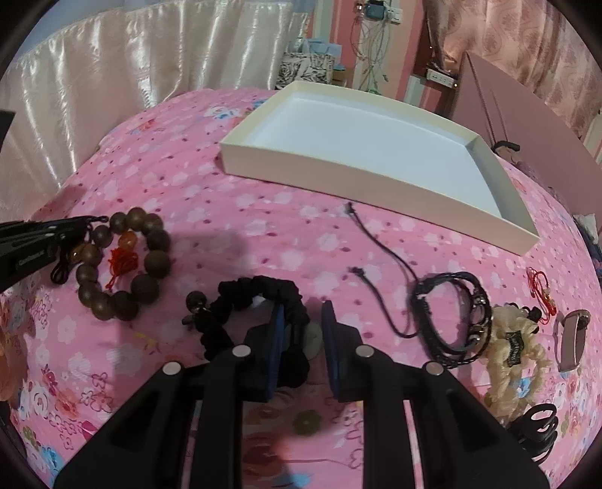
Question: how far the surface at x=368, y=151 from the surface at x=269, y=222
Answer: approximately 15.4 cm

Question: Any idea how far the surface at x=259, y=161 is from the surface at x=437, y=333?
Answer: approximately 18.4 cm

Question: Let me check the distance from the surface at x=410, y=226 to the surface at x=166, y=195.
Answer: approximately 21.8 cm

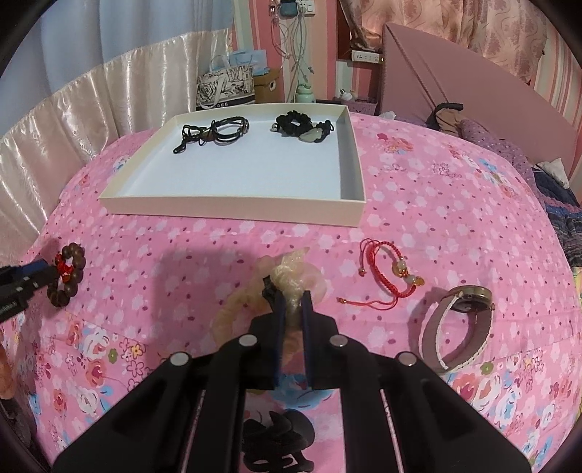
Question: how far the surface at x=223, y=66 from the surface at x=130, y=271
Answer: approximately 119.4 cm

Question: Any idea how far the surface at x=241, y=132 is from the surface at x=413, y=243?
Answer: approximately 28.9 cm

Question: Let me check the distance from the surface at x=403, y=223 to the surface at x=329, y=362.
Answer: approximately 18.6 cm

